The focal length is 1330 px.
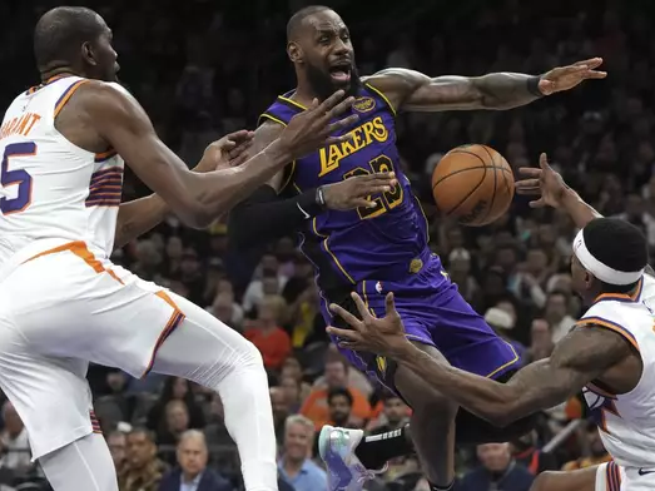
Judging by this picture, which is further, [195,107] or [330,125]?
[195,107]

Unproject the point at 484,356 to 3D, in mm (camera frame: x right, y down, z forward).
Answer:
(786, 556, 6671)

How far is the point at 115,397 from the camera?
11.0 metres

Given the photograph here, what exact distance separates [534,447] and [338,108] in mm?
5250

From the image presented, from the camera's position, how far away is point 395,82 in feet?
22.7

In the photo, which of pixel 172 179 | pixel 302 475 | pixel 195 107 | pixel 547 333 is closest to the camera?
pixel 172 179

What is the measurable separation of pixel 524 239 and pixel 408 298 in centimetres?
668

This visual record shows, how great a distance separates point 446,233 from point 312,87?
6.48 meters

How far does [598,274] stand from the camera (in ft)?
17.7

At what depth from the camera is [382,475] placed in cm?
978

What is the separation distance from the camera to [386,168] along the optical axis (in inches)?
260

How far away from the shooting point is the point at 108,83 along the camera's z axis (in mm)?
5065

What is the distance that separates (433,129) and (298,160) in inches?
375

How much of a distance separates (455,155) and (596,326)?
193 centimetres

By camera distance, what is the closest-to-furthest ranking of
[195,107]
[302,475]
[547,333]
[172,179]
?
1. [172,179]
2. [302,475]
3. [547,333]
4. [195,107]

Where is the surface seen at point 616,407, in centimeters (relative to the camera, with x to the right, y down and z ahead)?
(118, 66, 544)

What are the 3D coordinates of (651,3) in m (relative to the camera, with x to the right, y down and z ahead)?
(4.26, -3.18, 17.42)

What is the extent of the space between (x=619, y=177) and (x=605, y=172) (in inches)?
7.5

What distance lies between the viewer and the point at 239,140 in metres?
5.78

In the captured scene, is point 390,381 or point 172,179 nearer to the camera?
point 172,179

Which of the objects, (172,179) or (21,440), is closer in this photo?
(172,179)

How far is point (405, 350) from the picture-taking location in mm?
5048

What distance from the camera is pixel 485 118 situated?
15.9 metres
